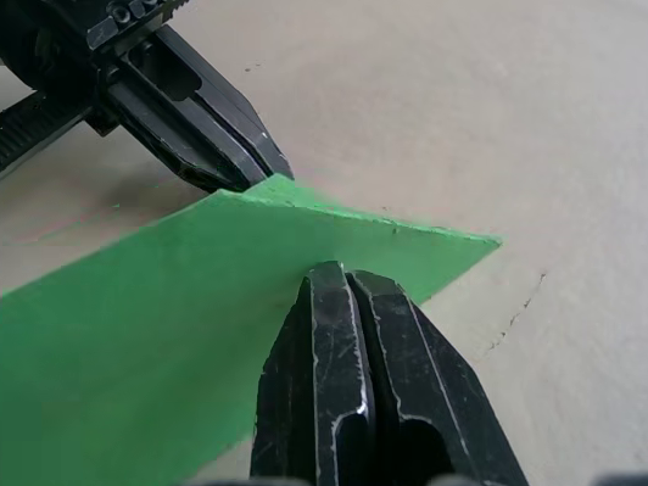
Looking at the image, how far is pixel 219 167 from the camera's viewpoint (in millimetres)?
144

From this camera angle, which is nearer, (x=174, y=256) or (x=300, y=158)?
(x=174, y=256)

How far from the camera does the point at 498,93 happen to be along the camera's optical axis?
0.607 ft

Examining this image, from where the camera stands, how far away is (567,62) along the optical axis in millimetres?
190

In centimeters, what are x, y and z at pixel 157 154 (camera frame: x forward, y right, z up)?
(14.4, -5.1, 2.7)

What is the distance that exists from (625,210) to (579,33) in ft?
0.305

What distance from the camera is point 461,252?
0.131m

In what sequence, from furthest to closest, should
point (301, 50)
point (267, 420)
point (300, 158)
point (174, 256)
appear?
point (301, 50) > point (300, 158) > point (174, 256) > point (267, 420)

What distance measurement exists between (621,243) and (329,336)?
0.381 feet

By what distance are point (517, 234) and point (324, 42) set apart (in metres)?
0.127

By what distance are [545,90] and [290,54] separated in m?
0.109

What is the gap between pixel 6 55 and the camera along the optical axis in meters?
0.135

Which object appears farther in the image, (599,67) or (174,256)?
(599,67)

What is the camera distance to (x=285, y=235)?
0.095m

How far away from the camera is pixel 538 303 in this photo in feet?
0.445

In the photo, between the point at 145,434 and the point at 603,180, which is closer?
the point at 145,434

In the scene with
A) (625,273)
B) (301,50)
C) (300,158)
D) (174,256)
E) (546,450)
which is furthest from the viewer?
(301,50)

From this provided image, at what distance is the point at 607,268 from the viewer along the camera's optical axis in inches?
5.49

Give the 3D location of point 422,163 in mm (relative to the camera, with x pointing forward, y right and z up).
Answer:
(170, 35, 28)

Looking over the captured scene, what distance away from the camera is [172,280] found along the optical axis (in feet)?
0.294

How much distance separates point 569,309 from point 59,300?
12.6cm

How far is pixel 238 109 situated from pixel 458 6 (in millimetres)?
130

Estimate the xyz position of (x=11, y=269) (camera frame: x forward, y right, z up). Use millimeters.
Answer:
(160, -108, -9)
